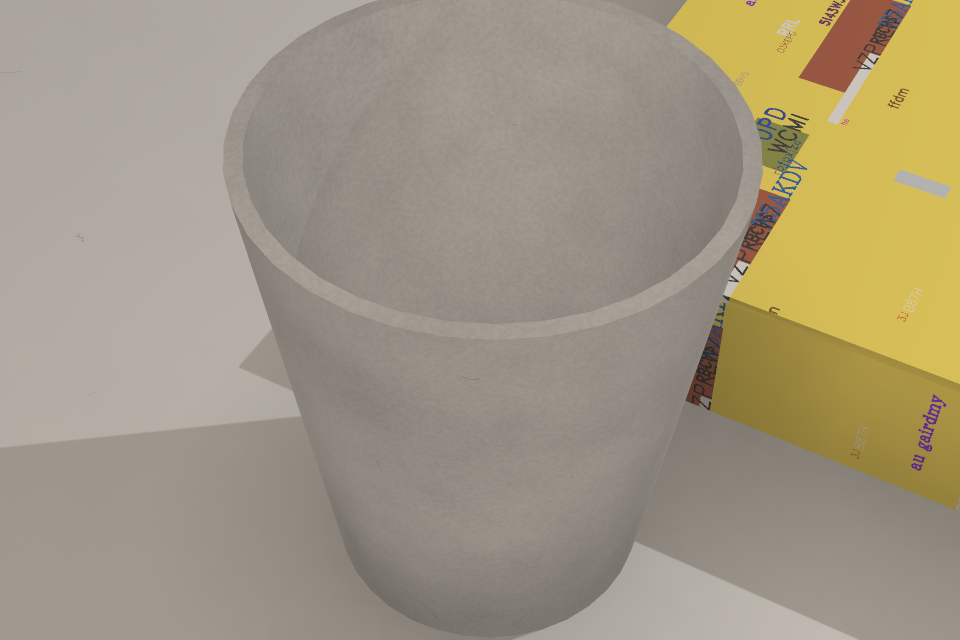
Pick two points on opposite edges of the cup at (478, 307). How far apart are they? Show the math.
Actual size ≈ 7.8 cm
Edges: (287, 372), (750, 217)
Size in the image = √((750 − 287)² + (372 − 217)²) = 488 px
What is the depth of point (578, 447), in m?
0.256
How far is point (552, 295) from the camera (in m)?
0.322
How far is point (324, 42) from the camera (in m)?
0.276
